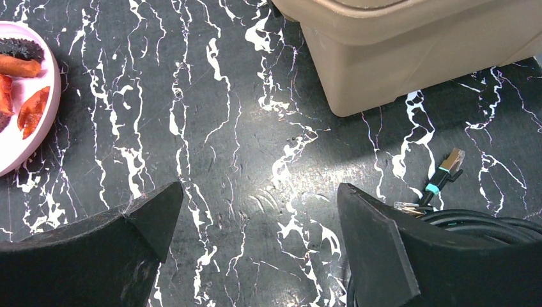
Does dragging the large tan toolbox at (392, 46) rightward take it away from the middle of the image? yes
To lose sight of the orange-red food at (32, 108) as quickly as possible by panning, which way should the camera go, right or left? right
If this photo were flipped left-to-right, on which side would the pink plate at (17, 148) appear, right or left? right
